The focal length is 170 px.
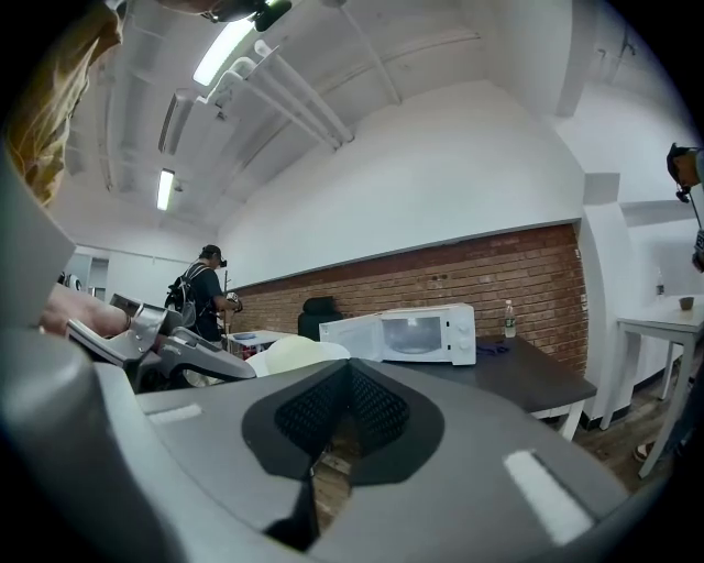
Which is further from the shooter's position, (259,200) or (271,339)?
(259,200)

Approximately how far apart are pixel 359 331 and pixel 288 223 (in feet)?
5.652

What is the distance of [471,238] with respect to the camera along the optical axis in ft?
3.130

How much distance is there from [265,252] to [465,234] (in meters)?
2.271

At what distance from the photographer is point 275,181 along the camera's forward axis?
7.336 feet

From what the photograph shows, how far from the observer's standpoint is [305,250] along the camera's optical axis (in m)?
1.692

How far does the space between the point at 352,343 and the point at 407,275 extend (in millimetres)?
804

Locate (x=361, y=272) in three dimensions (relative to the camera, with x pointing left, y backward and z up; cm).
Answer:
(-7.9, -147.0, 6.4)

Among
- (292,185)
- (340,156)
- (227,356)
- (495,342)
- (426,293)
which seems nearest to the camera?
(227,356)

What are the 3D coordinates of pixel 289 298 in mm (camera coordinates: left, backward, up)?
(766, -1957, -236)

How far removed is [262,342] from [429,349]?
1.507 metres

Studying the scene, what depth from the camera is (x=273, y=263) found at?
1.996 meters

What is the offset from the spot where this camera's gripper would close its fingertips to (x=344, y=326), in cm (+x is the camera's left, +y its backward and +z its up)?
(2.1, -48.9, -11.8)

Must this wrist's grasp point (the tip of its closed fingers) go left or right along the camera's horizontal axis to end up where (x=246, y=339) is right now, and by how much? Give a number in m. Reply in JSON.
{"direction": "left", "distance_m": 1.100}

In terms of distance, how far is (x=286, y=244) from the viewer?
187.6 cm

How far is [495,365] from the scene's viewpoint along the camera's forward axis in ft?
1.675

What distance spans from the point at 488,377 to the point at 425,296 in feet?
2.492

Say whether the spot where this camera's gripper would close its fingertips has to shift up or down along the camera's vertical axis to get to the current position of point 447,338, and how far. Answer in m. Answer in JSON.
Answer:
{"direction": "down", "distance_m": 0.206}

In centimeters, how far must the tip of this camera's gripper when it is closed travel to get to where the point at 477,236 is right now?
122.2

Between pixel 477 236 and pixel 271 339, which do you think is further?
pixel 271 339

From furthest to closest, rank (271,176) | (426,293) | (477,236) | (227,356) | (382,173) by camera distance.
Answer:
1. (271,176)
2. (382,173)
3. (426,293)
4. (477,236)
5. (227,356)

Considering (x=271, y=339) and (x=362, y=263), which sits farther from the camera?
(x=271, y=339)

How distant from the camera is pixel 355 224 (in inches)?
54.69

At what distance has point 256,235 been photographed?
7.630 ft

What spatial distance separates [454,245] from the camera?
1.081 meters

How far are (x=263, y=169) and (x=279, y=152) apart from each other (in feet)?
1.551

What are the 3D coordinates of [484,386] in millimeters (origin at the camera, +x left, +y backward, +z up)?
(-434, -404, -353)
